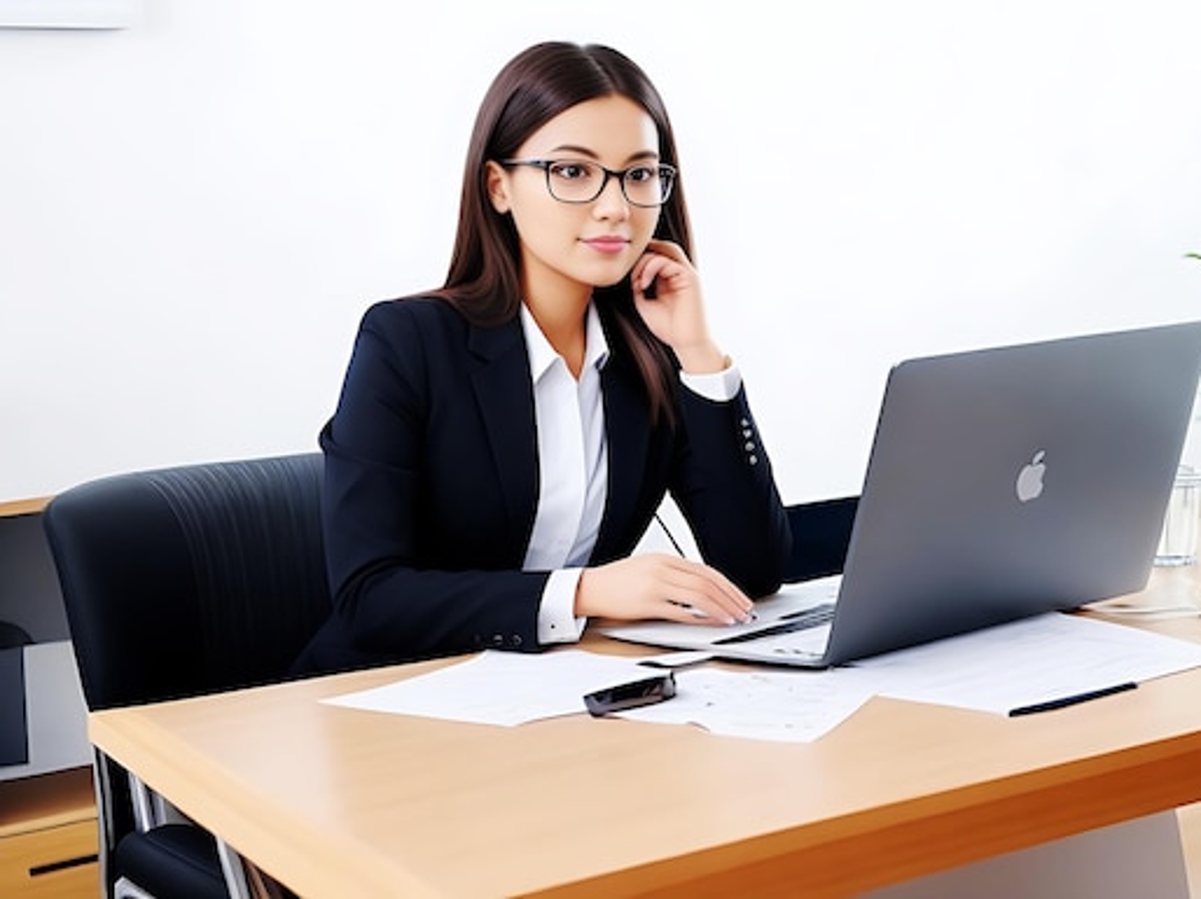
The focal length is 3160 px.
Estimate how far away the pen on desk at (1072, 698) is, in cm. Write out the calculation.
Edge pixels: (1008, 716), (1138, 684)
True size: about 9.9 cm
Size in pixels = sqrt((1138 - 1008)^2 + (716 - 684)^2) = 134 px
Depth = focal length * true size / size in pixels = 3160 * 9.9 / 134 = 233.5 cm
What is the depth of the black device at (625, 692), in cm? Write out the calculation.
Edge pixels: (584, 706), (676, 684)
True size: about 7.0 cm
Size in pixels = sqrt((676 - 584)^2 + (706 - 684)^2) = 95 px
Depth = focal length * true size / size in pixels = 3160 * 7.0 / 95 = 232.8 cm
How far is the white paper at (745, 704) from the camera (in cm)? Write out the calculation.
Edge pixels: (618, 714), (838, 725)
True size: about 16.3 cm
Size in pixels = sqrt((838 - 618)^2 + (725 - 714)^2) = 220 px
Depth = focal length * true size / size in pixels = 3160 * 16.3 / 220 = 234.1 cm
